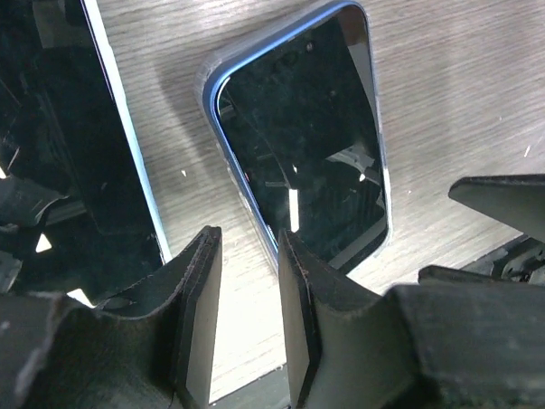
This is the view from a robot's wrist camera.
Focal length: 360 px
(1) Where in the image do you see the cased phone, and how far from the camera (in m)? Don't guess: give "skip" if it isn't shown.
Solution: 301,137, 0.142 m
